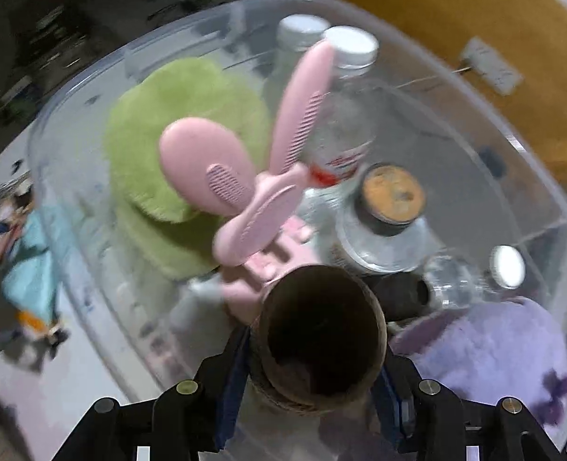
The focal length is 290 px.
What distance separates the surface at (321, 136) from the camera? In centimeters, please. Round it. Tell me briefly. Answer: Approximately 21 centimetres.
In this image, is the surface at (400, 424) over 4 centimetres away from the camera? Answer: Yep
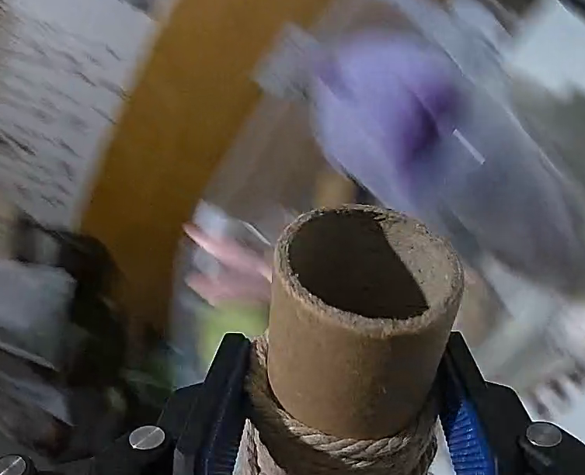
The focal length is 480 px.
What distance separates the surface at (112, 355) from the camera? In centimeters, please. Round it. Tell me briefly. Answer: Approximately 148 centimetres.
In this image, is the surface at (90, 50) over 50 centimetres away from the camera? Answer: Yep
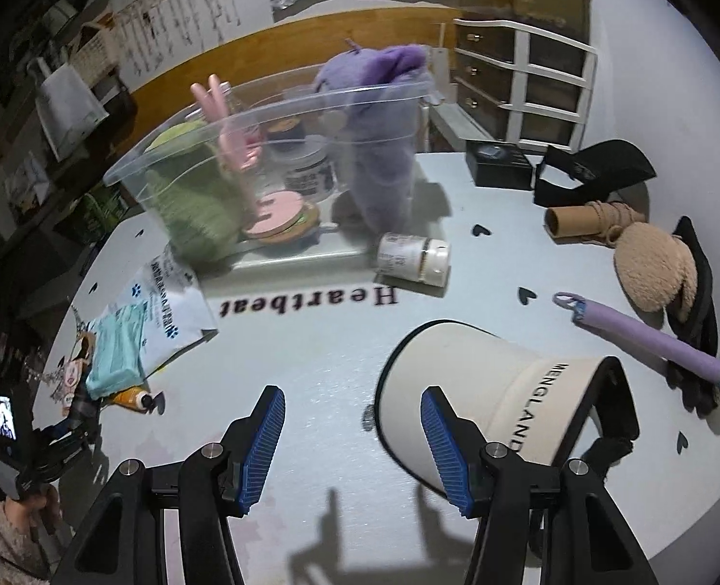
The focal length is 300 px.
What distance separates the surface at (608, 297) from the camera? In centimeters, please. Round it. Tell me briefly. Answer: Approximately 28 centimetres.
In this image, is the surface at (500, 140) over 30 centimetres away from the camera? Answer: Yep
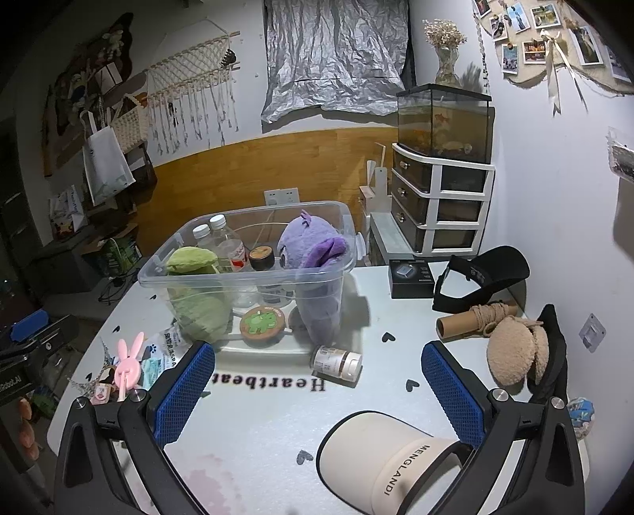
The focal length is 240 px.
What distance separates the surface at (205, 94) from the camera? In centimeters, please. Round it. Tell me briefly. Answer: Approximately 84 centimetres.
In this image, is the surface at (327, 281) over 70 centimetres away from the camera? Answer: Nope
